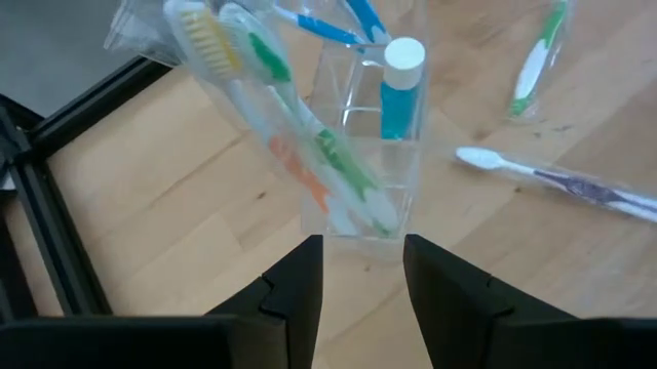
[request] how much up/down does the arm need to go, in the tool frame, to face the white cap at [404, 55] straight on
[reply] Up by 61 mm.
[request] Is the pointing axis of your fingers within 50 mm of the toothbrush at [482, 158]? True or false?
[reply] False.
[request] Estimate how far the white cap at [404, 55] sits to the left or right of the gripper tips.
[reply] Right by 31 mm.
